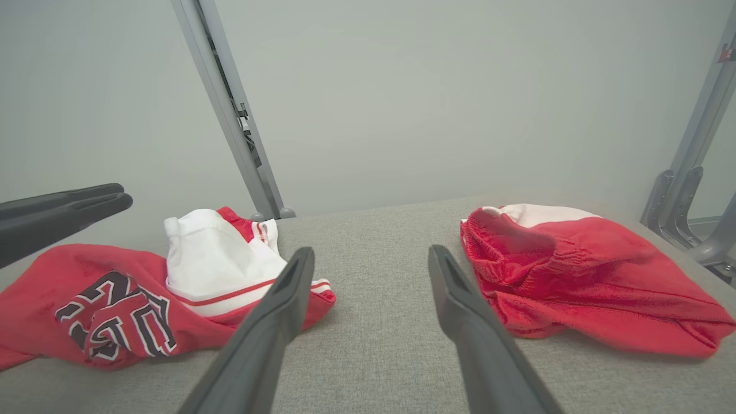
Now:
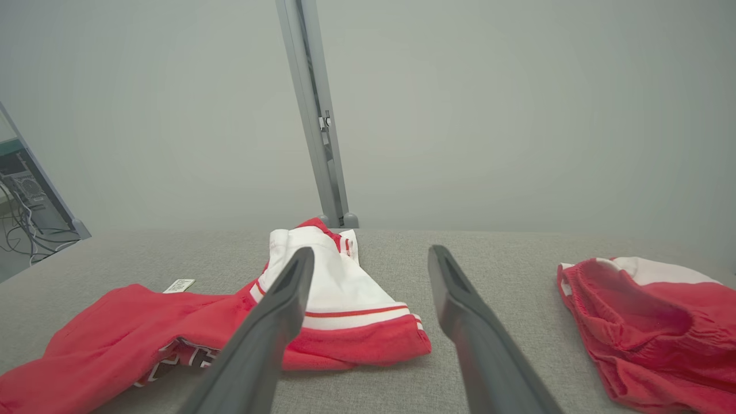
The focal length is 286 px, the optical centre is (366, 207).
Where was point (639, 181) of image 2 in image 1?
[545, 145]
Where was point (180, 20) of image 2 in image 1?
[67, 21]
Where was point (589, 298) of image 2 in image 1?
[479, 244]
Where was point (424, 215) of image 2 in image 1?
[359, 201]
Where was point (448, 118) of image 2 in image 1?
[366, 102]
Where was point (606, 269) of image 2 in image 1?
[493, 216]
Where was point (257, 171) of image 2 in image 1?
[178, 177]
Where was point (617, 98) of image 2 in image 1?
[515, 70]
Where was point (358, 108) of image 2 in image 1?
[276, 100]
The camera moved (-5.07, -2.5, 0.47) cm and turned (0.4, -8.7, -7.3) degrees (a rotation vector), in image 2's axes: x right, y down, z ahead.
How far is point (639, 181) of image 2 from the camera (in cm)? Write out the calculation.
Match in image 1: (545, 145)
Lens distortion: too large to triangulate
Estimated depth ~ 56.0 cm
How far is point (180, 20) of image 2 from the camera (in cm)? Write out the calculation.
Match in image 1: (67, 21)
Lens distortion: too large to triangulate
Estimated depth ~ 58.5 cm
